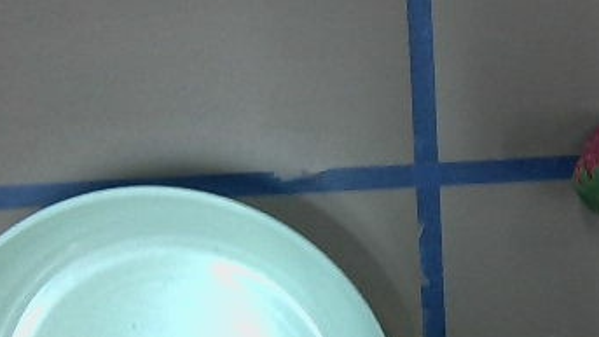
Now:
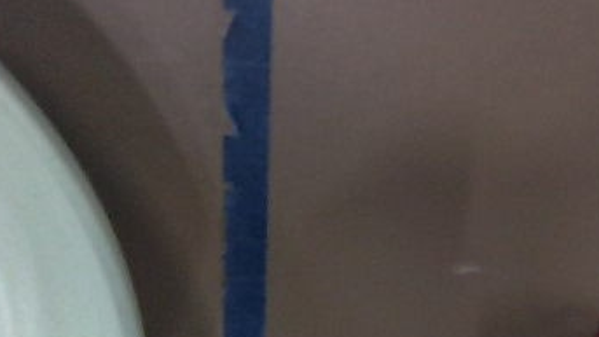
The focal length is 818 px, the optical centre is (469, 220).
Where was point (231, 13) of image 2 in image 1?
[421, 226]
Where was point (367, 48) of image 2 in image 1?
[488, 232]
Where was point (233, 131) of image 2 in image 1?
[426, 282]
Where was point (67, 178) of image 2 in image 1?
[358, 313]
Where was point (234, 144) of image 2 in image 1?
[427, 288]
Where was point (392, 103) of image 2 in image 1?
[502, 257]
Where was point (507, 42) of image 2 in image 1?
[555, 219]
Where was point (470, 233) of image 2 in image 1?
[550, 318]
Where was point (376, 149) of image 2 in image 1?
[496, 281]
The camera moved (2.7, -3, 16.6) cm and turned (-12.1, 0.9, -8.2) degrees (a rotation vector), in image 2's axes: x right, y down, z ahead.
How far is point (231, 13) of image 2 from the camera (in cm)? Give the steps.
Match in image 1: (421, 226)
Lens distortion: small
Without the rotation = (421, 226) rotated by (12.1, -0.9, 8.2) degrees = (419, 43)
Disparity in x = 419 - 231 = 188 px
Pixels from centre = 419 - 469 = -50 px
Depth = (focal length · move right - pixels from centre · move ahead) / disparity = (818 · 2.7 - (-50) · 16.6) / 188 = (2208.6 - (-830)) / 188 = 3038.6 / 188 = 16.2 cm
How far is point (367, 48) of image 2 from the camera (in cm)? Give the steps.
Match in image 1: (488, 232)
Lens distortion: small
Without the rotation = (488, 232) rotated by (12.1, -0.9, 8.2) degrees = (486, 60)
Disparity in x = 486 - 367 = 119 px
Pixels from centre = 486 - 469 = 17 px
Depth = (focal length · move right - pixels from centre · move ahead) / disparity = (818 · 2.7 - 17 · 16.6) / 119 = (2208.6 - 282.2) / 119 = 1926.4 / 119 = 16.2 cm
